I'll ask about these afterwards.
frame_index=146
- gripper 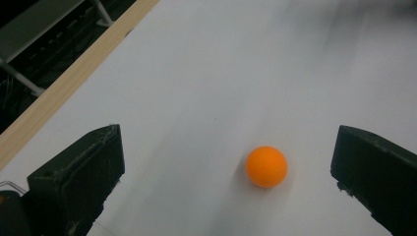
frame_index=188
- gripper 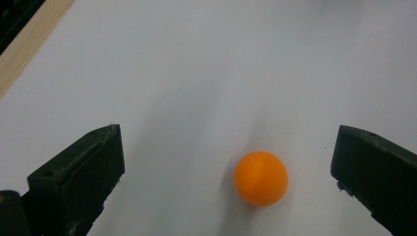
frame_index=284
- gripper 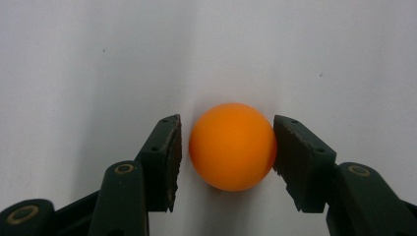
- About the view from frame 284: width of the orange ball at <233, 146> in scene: 3.4 cm.
